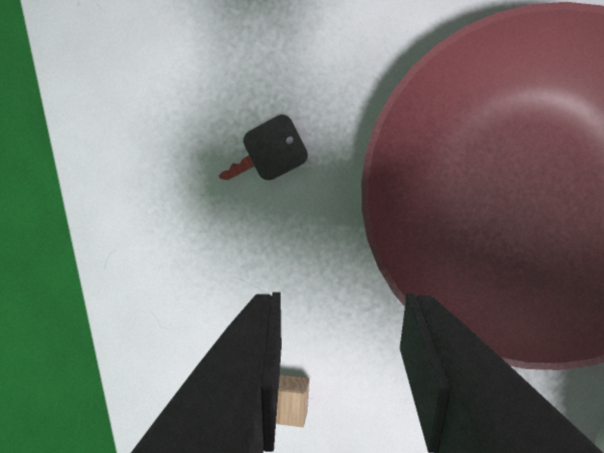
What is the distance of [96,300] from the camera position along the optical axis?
0.247 meters

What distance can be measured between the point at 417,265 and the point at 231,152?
0.355ft

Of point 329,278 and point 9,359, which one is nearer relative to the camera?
point 329,278

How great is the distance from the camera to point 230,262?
0.773ft

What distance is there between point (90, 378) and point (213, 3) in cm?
40.1

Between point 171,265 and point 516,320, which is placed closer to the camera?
point 516,320

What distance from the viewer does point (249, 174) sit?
9.10 inches

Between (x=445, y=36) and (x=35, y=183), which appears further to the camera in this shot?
(x=35, y=183)

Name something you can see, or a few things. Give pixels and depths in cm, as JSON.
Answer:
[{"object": "bowl", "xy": [503, 183], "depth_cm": 21.1}, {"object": "block", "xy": [292, 401], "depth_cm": 21.8}, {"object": "key", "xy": [270, 150], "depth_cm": 22.6}]

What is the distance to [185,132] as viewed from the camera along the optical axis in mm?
234

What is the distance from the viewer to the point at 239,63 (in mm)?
228

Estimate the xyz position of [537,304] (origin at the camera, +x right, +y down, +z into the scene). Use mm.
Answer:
(108, 36, 208)

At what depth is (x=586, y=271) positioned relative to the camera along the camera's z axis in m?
0.207

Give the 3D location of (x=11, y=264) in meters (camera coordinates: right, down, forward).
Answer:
(-0.252, 0.033, 0.392)

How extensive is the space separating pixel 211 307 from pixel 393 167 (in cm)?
11.8

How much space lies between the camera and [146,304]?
24.3 cm

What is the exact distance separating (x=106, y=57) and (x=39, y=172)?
0.266 m

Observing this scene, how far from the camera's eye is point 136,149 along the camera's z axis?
0.238 meters
